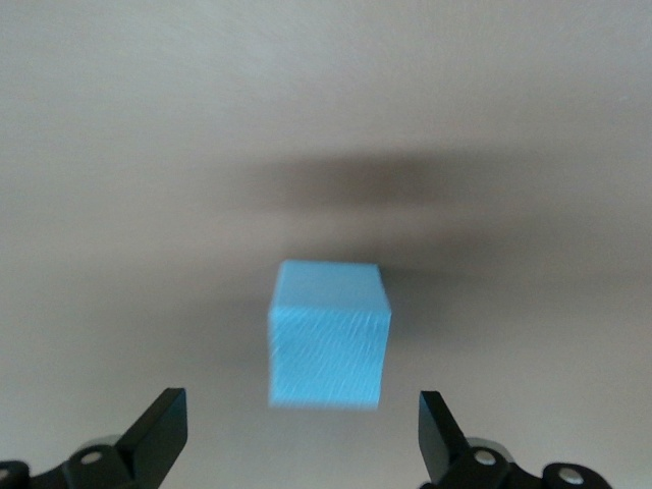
From the look of it, the blue block at column 328, row 334 is 0.21 meters from the camera.
In the depth comparison of the spot at column 371, row 346 and the spot at column 88, row 285, the closer one is the spot at column 371, row 346.
The spot at column 440, row 359 appears at a camera distance of 0.30 meters.
Depth-wise, of the spot at column 186, row 470 and the spot at column 406, row 128, the nearer is the spot at column 406, row 128.
Along the camera's viewing axis, the spot at column 115, row 420 is 0.31 meters out.
Measured point to point, the blue block at column 328, row 334 and the spot at column 599, row 274 are 0.20 meters apart.
As the crow flies, the spot at column 88, row 285 to the spot at column 371, row 346 is 0.19 meters.
Straight-line distance, the spot at column 186, row 470 to the spot at column 440, row 359: 0.23 meters.
